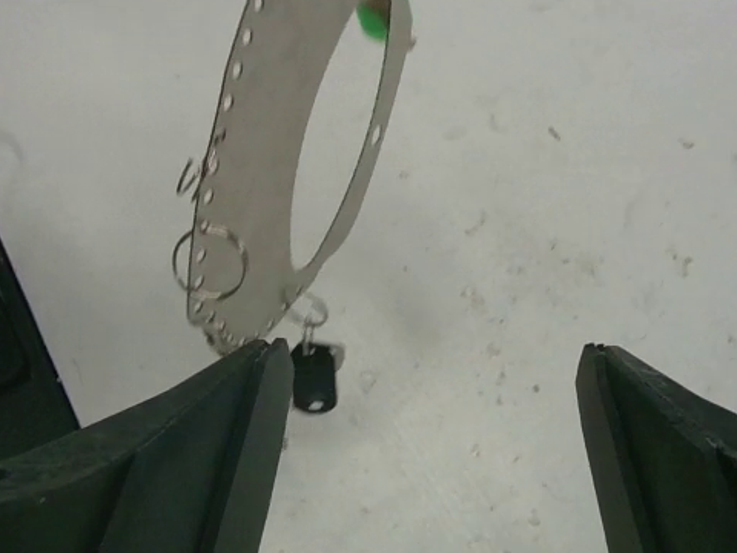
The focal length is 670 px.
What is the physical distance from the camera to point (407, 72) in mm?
489

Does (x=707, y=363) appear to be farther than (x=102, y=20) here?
No

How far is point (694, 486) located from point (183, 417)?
7.0cm

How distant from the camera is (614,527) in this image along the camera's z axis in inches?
4.66

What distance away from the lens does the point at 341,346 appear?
1.294ft

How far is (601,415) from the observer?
0.13 m

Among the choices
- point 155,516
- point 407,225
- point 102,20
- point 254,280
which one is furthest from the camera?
point 102,20

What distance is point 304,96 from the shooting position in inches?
8.59

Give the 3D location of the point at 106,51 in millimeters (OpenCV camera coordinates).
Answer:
(-193, -168, 518)

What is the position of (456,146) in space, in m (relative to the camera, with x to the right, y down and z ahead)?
(0.062, -0.089, 0.455)

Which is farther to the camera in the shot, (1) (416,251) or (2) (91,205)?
(2) (91,205)

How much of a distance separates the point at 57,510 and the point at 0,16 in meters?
0.58

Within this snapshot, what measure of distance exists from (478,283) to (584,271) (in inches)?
2.64

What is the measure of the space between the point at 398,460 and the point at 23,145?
335mm

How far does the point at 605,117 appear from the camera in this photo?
0.46 metres

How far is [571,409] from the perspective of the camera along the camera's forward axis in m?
0.37

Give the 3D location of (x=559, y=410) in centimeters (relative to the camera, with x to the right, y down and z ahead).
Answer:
(10.8, 7.6, 36.6)

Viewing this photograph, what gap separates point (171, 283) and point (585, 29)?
0.35 m

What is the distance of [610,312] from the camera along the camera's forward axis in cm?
39.0

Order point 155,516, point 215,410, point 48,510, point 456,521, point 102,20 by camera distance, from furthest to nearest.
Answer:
point 102,20
point 456,521
point 215,410
point 155,516
point 48,510

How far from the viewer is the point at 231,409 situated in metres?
0.12

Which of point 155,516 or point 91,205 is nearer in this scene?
point 155,516

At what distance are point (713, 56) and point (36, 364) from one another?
0.51m
